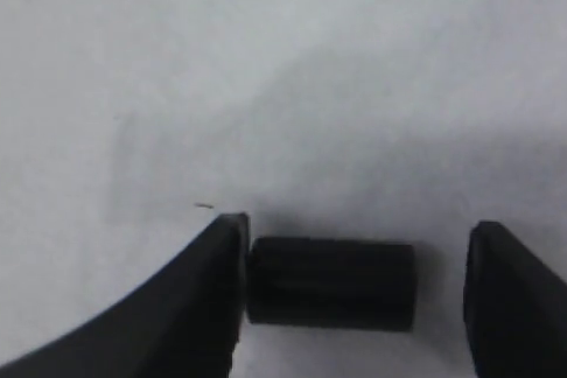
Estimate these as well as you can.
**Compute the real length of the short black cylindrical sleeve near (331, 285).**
It's 33 millimeters long.

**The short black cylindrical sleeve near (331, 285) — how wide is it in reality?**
That'd be about 17 millimeters.

